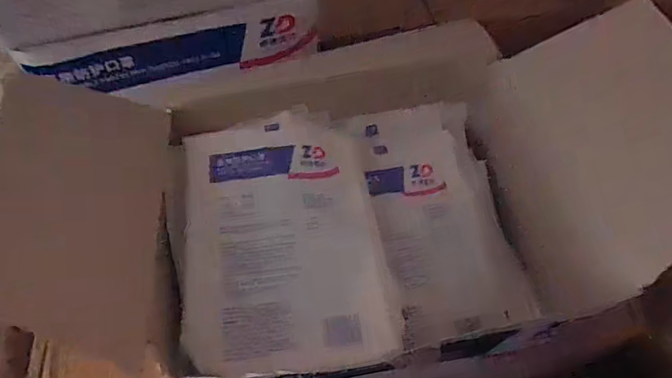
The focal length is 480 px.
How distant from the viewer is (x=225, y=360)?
0.287 metres

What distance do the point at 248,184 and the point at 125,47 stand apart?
0.610 feet

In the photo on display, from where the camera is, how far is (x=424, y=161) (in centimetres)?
39.8

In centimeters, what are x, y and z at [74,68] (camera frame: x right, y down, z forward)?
(-22.4, -10.3, 40.3)

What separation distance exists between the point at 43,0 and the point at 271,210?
24.1 centimetres

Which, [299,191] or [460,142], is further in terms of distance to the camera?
[460,142]

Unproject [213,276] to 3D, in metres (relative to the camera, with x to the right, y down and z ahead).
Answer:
(-0.080, 0.057, 0.309)

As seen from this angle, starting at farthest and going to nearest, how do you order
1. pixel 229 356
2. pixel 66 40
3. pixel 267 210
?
1. pixel 66 40
2. pixel 267 210
3. pixel 229 356

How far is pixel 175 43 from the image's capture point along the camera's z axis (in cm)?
42.5

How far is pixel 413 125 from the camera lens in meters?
0.414

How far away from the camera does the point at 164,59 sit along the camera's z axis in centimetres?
42.7

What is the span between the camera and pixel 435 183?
0.387 m

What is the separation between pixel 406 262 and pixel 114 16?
0.307 meters

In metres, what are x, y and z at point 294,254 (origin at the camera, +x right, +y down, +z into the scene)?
(-0.028, 0.044, 0.321)

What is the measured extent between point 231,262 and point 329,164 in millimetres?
100

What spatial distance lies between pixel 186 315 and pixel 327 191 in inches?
4.88

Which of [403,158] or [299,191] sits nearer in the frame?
[299,191]

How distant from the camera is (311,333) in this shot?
0.301 m

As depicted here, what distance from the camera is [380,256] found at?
33.1 centimetres

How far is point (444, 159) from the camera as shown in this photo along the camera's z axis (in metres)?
0.403

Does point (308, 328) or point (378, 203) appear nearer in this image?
point (308, 328)

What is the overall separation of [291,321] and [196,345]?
0.059 metres

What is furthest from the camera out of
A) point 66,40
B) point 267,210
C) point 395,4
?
point 395,4
